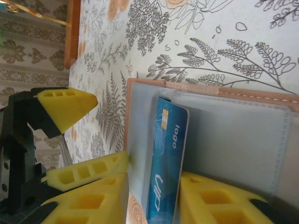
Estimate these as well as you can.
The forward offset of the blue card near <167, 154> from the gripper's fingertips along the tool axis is 0.6 centimeters.
